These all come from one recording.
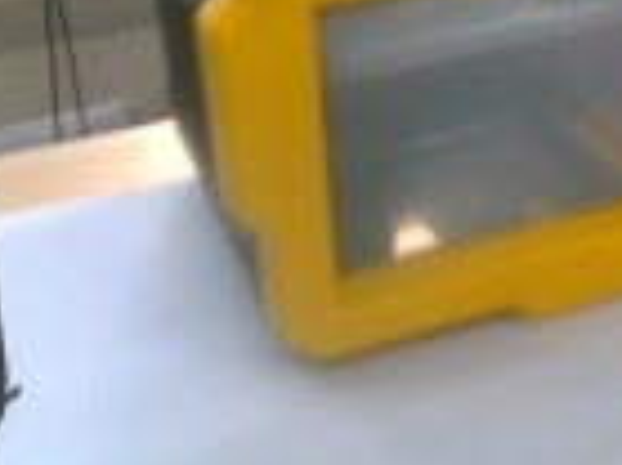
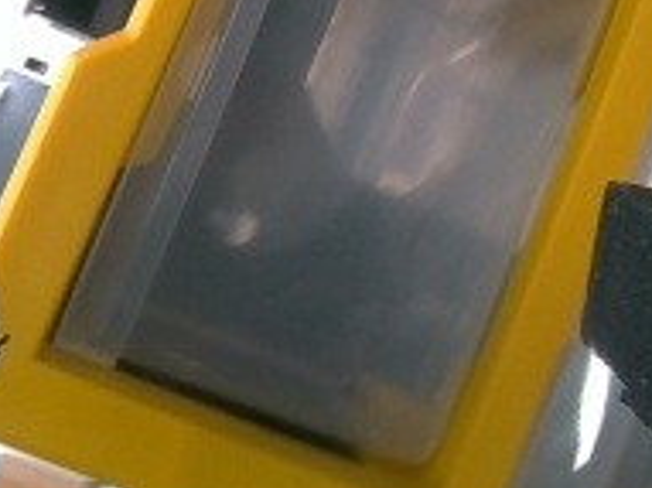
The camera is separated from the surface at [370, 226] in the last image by 6 inches.
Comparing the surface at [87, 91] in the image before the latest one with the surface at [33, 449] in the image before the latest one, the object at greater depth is the surface at [87, 91] in the image before the latest one.
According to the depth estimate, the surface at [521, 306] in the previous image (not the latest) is 12 inches from the camera.
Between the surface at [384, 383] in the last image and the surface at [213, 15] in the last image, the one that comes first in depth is the surface at [213, 15] in the last image.
